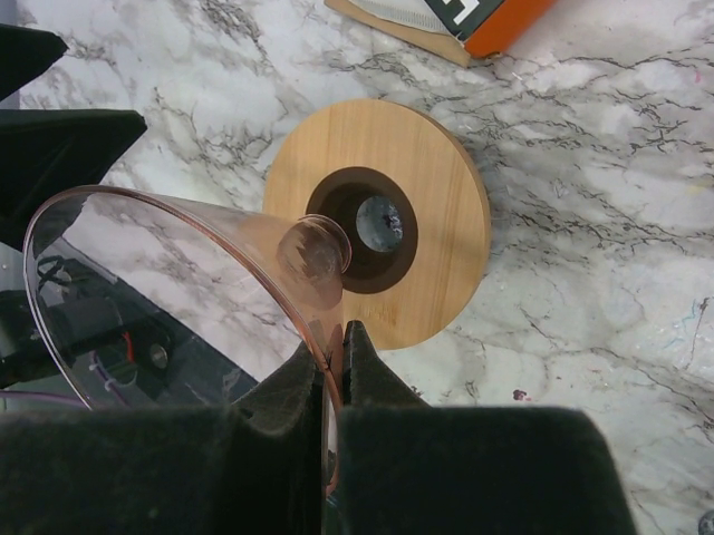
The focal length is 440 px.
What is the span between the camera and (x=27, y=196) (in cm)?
20.2

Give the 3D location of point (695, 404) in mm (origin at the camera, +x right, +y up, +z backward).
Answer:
(193, -77, -249)

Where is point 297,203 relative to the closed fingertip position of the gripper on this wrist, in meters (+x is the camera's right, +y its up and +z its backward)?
(-0.026, 0.054, -0.073)

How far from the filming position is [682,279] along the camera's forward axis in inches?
9.36

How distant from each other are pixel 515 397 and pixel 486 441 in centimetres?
29.8

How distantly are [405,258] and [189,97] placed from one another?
299mm

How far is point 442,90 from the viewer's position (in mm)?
278

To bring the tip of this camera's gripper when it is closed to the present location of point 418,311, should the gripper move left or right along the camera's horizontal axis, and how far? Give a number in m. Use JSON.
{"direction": "right", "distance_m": 0.033}

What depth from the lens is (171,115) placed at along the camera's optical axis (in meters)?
0.407

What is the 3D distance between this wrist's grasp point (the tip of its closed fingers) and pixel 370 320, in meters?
0.069

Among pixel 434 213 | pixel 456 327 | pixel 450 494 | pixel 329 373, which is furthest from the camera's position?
pixel 456 327

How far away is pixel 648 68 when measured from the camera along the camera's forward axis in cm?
22.3

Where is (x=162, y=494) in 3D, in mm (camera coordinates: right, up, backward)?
(-14, -16, -30)

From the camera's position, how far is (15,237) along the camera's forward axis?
0.198 m

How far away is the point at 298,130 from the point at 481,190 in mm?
93

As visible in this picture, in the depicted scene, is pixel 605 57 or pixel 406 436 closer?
pixel 406 436

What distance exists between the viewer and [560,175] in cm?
25.6

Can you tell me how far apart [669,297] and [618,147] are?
8.8cm

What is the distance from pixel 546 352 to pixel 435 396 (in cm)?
9.2

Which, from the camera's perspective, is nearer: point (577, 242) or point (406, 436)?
point (406, 436)

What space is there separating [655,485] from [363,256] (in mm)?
236

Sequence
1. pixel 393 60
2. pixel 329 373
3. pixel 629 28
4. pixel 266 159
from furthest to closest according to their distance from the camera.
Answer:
pixel 266 159
pixel 393 60
pixel 629 28
pixel 329 373

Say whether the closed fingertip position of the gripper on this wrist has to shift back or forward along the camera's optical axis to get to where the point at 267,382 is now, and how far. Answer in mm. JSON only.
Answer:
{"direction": "back", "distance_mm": 59}

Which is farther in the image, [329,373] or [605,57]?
[605,57]

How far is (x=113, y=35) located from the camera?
1.380 feet

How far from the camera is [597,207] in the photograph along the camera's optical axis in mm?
250

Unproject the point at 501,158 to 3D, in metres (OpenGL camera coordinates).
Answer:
(0.087, 0.069, -0.270)
